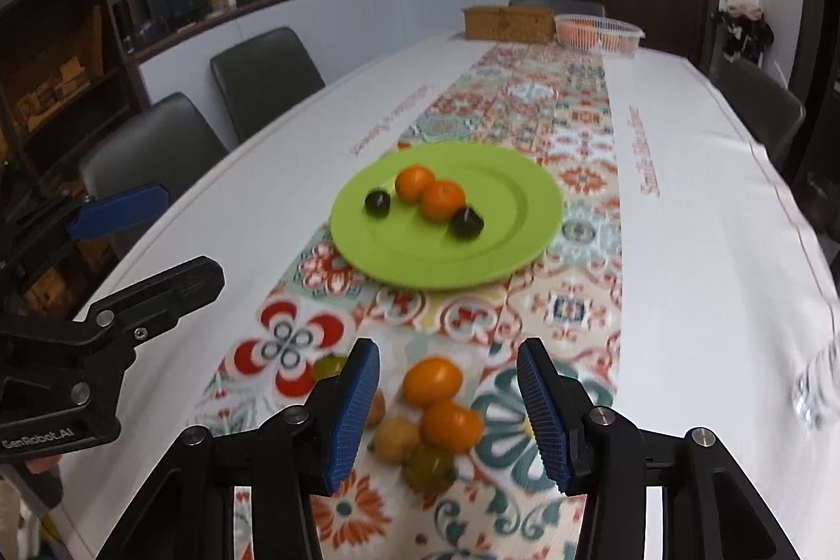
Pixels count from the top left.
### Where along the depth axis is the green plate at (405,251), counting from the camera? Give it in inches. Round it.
12 inches

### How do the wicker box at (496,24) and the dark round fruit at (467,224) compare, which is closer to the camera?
the dark round fruit

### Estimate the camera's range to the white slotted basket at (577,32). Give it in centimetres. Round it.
79 centimetres

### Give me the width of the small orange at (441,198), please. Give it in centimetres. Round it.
4 centimetres

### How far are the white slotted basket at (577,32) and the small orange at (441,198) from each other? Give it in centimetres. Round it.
80 centimetres

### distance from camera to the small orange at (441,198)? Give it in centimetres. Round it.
31 centimetres

